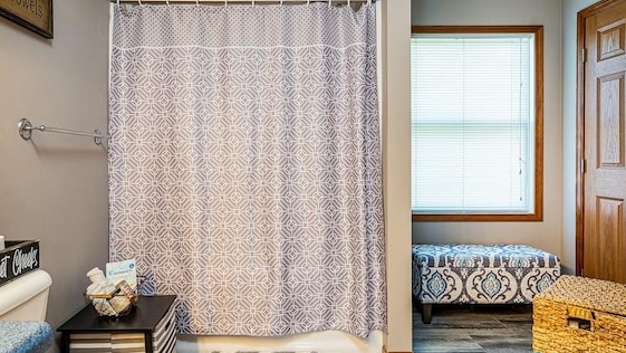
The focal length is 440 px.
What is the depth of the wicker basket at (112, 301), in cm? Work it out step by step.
Opposite edges: (86, 296), (138, 296)
Physical span ≈ 24.3 cm
Span in the image = 138 − 86 = 52 px
Distance = focal length × physical span / span in the image = 440 × 24.3 / 52 = 205.6 cm
